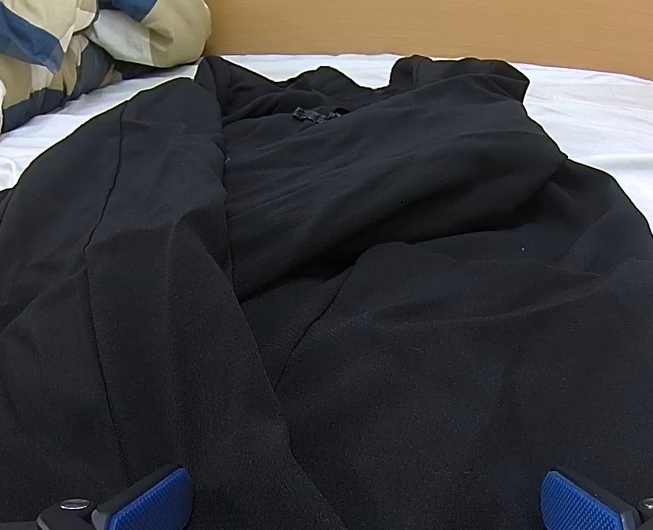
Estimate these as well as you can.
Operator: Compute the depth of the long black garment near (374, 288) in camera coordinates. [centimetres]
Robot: 21 centimetres
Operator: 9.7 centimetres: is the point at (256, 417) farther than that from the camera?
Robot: yes
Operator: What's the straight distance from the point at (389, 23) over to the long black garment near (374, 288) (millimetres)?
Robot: 724 millimetres
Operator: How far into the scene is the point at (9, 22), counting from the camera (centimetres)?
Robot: 65 centimetres
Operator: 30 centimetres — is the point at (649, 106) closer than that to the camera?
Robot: no
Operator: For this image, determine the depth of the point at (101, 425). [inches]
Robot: 5 inches
